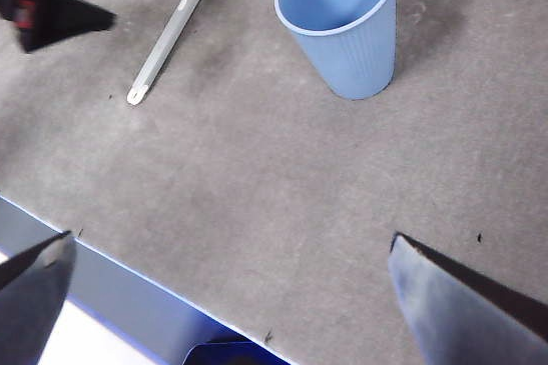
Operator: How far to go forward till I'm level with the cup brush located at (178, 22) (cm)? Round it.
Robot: 41 cm along the approach axis.
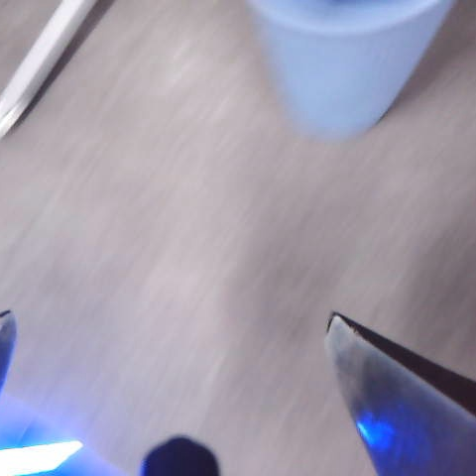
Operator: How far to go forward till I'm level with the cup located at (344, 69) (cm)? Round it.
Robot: 6 cm along the approach axis.
